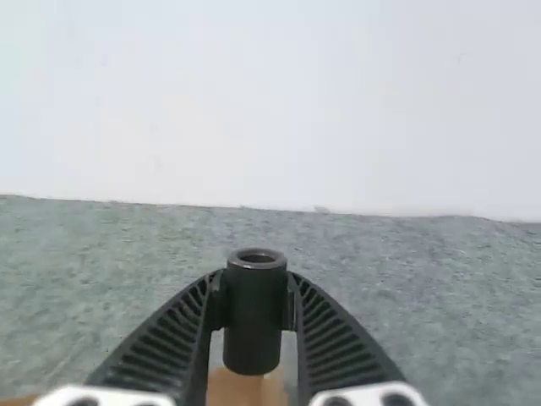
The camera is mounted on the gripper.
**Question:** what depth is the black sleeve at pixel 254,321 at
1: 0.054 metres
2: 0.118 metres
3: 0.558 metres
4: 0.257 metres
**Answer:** 2

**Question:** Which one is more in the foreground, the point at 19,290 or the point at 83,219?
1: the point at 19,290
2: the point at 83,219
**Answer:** 1

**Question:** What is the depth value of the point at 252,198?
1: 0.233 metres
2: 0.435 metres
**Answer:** 2

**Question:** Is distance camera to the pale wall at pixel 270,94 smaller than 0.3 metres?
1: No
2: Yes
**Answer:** 1

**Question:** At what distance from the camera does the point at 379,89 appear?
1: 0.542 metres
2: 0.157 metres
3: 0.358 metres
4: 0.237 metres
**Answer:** 3

